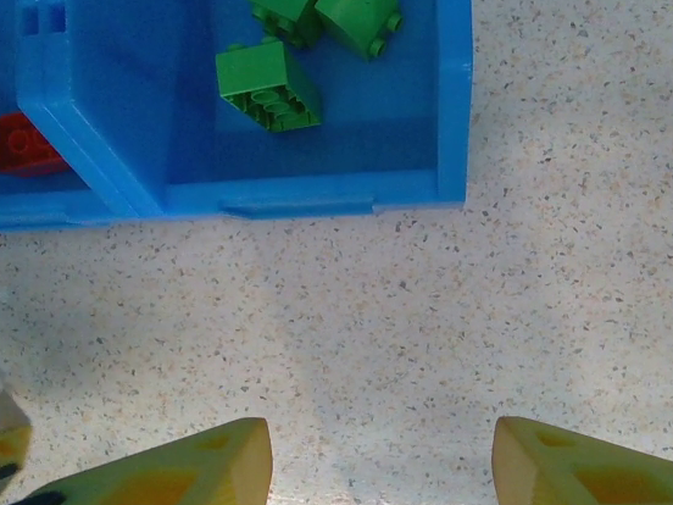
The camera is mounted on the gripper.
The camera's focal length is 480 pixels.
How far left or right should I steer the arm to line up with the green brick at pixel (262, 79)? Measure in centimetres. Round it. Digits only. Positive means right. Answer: -5
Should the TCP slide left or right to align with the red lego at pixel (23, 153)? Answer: left
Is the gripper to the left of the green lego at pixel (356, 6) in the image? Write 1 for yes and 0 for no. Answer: 0
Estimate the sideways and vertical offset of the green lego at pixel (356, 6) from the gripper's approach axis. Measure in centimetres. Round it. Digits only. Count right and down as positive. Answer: [-1, -8]
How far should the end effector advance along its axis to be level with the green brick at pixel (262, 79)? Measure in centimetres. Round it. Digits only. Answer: 15
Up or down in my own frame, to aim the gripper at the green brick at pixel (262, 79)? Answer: up
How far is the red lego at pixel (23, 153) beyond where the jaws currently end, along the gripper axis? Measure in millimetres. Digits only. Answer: 203
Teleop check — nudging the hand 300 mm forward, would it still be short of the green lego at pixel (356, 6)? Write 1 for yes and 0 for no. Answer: 0
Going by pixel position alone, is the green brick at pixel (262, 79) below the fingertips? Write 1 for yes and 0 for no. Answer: 0
